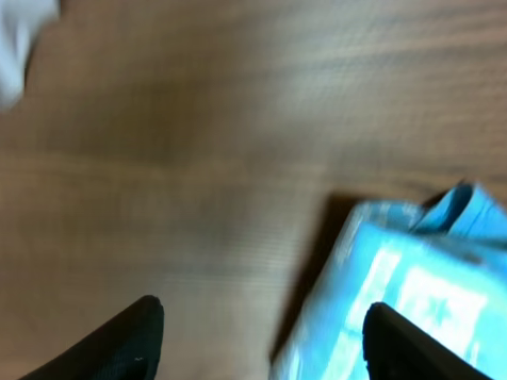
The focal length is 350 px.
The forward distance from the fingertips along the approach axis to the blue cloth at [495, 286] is 78 millimeters.
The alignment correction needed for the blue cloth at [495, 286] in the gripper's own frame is 128 millimeters right and 59 millimeters down.
